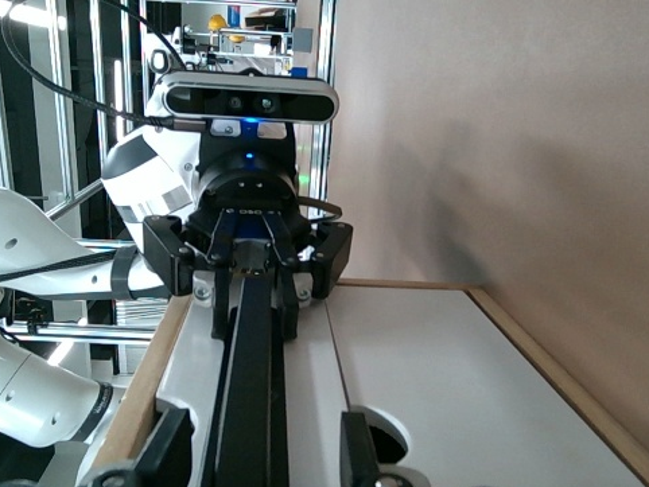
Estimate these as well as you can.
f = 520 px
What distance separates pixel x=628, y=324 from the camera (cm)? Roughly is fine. About 23cm.
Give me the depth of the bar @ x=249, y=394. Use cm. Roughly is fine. About 19cm.
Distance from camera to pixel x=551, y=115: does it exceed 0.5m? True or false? False.
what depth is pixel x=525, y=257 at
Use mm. About 314mm.
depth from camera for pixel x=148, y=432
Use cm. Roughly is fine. About 19cm.
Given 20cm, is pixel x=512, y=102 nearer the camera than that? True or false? False.
